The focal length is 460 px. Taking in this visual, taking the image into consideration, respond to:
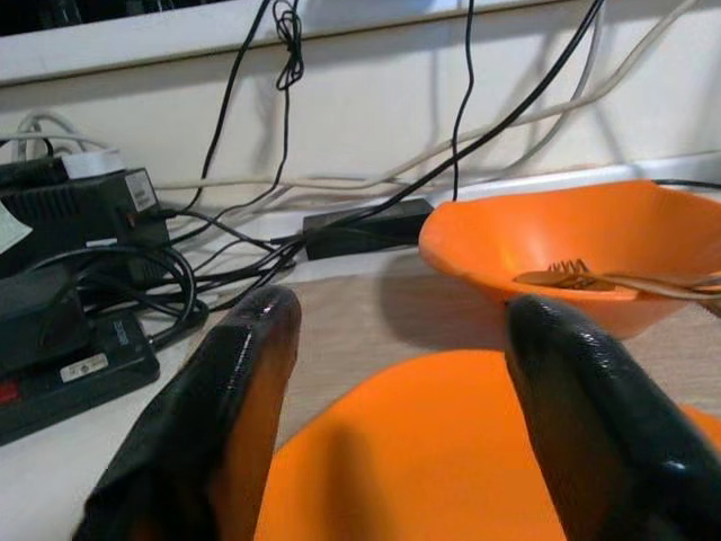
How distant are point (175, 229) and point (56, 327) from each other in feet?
0.81

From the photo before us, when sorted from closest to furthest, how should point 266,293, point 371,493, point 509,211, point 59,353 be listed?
point 266,293 → point 371,493 → point 59,353 → point 509,211

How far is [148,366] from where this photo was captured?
28.2 cm

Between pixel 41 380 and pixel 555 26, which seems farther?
pixel 555 26

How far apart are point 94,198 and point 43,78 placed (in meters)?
0.17

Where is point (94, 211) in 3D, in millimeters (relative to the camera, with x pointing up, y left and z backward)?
(53, 231, -384)

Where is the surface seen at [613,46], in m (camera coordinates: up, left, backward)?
(0.219, -0.239, -0.438)

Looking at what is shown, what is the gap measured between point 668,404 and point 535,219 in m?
0.30

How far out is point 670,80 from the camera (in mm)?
452

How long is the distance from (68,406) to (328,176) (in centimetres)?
31.0

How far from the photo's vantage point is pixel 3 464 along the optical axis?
0.766 ft

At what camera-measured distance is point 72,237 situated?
38.6 cm

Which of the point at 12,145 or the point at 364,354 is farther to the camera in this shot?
the point at 12,145

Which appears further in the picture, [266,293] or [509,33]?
[509,33]

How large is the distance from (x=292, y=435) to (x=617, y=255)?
0.826 feet

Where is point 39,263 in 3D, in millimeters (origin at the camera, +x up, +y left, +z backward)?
(7, 209, -291)

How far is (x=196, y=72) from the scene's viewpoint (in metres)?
0.45

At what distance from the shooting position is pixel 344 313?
32.9 centimetres

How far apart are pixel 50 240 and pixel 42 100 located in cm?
18.2

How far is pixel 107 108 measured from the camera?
464 millimetres

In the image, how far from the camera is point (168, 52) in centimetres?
41.9

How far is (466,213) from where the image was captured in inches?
13.44

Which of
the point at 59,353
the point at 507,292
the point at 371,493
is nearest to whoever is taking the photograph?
the point at 371,493
